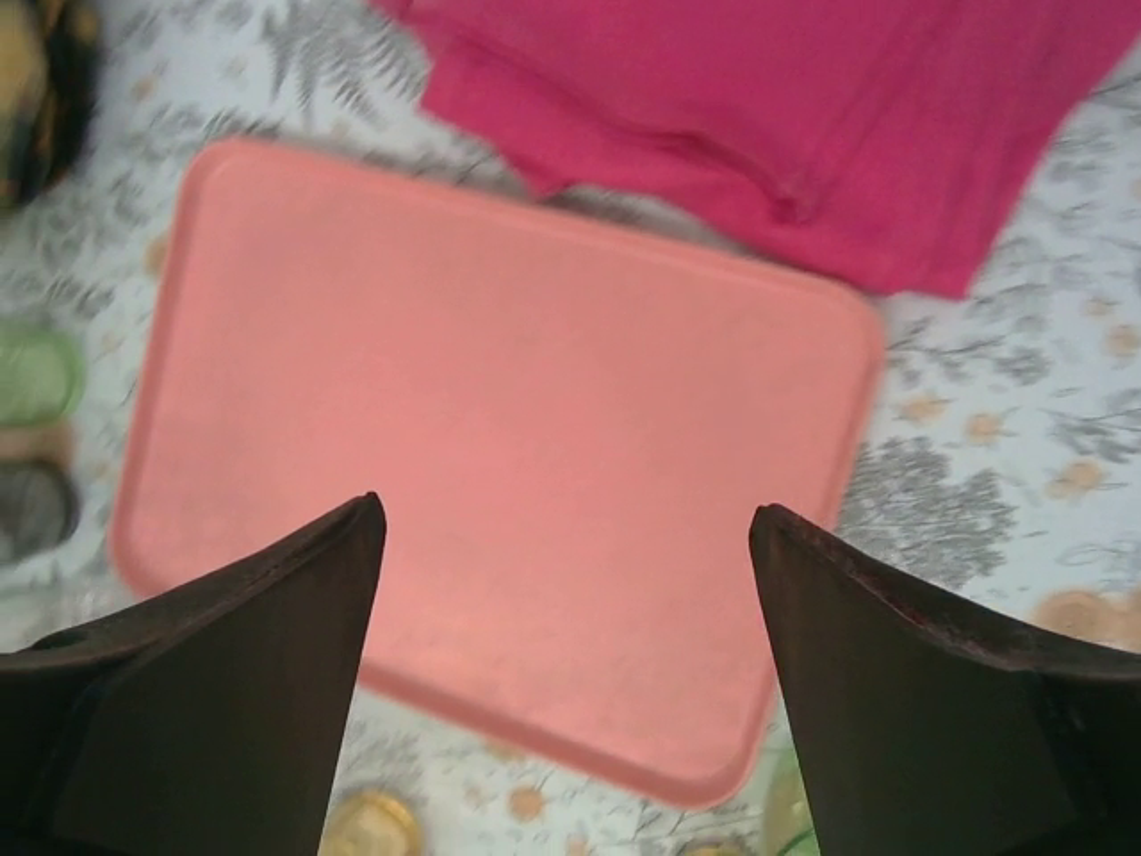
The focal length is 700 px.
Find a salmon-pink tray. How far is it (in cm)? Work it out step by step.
Pixel: (573, 400)
Edge pixels: (404, 699), (552, 211)
Span in pixels = √((552 - 404)² + (699 - 211)²) = 510 px
Real span ≈ 27.1 cm
Depth = focal length × real span / span in pixels = 700 × 27.1 / 510 = 37.2 cm
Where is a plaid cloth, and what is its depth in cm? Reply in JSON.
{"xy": [49, 36], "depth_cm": 36.4}
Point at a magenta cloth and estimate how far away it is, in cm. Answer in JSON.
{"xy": [861, 138], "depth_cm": 31.0}
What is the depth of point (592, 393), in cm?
35.6
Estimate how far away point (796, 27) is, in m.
0.306
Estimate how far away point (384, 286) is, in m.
0.375
